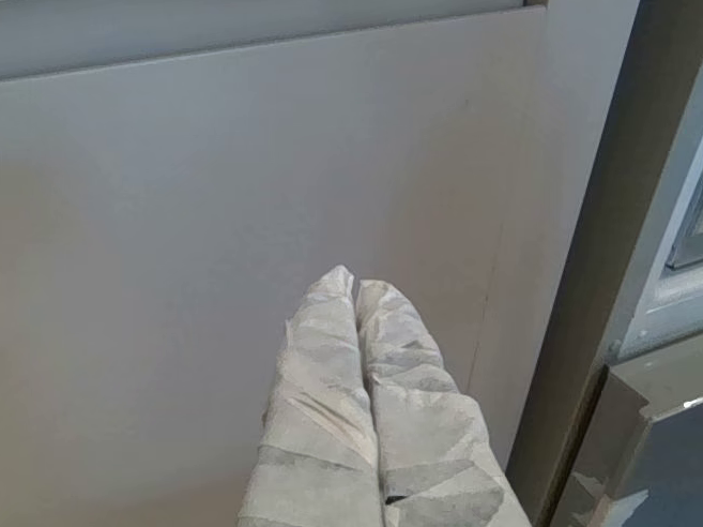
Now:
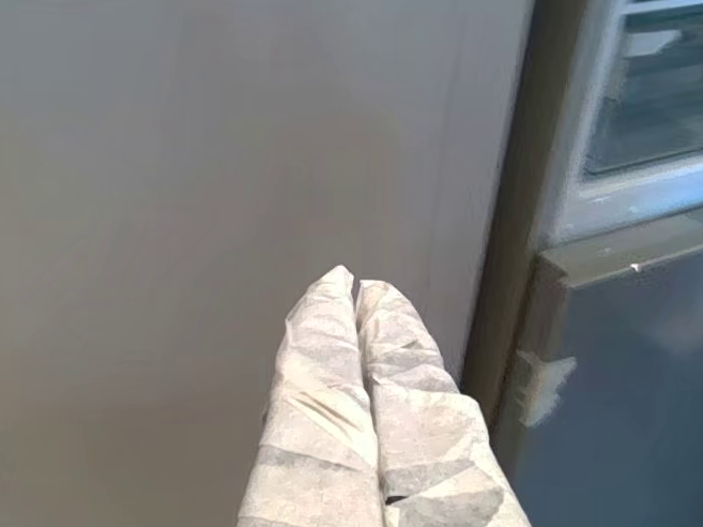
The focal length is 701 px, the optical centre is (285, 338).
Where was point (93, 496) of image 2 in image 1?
out of view
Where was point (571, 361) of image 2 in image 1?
[643, 494]
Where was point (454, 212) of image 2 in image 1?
[506, 325]
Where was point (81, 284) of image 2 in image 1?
[29, 457]
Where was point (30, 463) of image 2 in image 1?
out of view
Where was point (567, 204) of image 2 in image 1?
[644, 307]
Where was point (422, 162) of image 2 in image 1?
[471, 273]
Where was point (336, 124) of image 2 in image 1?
[366, 240]
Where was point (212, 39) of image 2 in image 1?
[199, 148]
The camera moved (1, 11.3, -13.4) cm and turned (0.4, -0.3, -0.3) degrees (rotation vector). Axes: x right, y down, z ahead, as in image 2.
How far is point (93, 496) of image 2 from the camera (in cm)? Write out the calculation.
Same point in image 1: out of view, so can't triangulate
Depth ≈ 68.6 cm
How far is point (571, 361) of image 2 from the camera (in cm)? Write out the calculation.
Same point in image 1: (643, 494)
Lens distortion: small
Without the rotation = (643, 494) rotated by (-0.4, 0.3, 0.3) degrees = (647, 501)
Shift in y = 501 − 361 = 140 px
Pixels from centre = 501 − 338 = 163 px
Depth = (focal length × move down − pixels from centre × move ahead) / shift = (701 × 11.3 − 163 × (-13.4)) / 140 = (7921.3 − (-2184.2)) / 140 = 10105.5 / 140 = 72.2 cm
